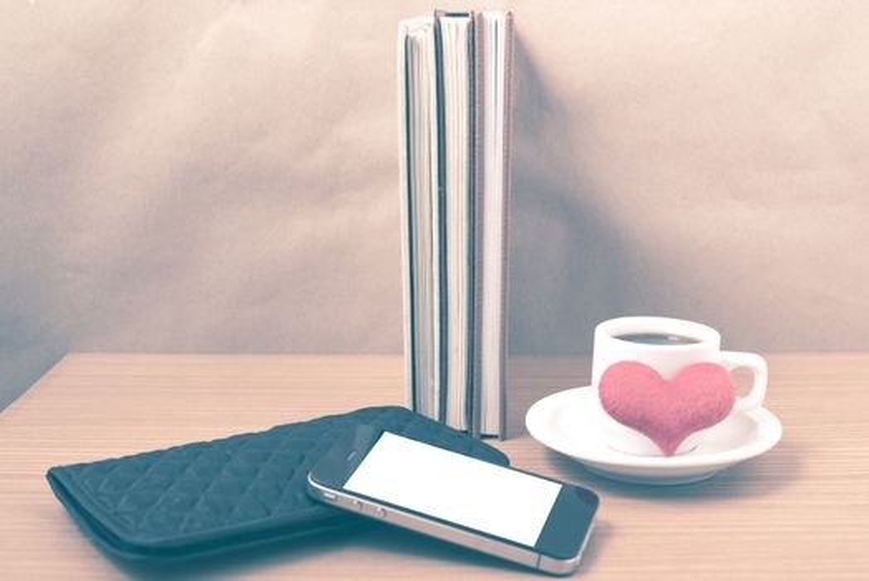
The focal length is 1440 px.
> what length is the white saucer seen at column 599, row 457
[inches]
around 4.5 in
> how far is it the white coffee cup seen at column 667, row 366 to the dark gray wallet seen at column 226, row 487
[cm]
around 20.7 cm
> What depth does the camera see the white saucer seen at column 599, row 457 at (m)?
around 0.643 m
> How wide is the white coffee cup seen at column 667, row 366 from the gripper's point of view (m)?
around 0.080 m
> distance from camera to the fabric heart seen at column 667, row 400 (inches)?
around 25.5 in
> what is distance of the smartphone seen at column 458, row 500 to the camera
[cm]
around 60.6 cm
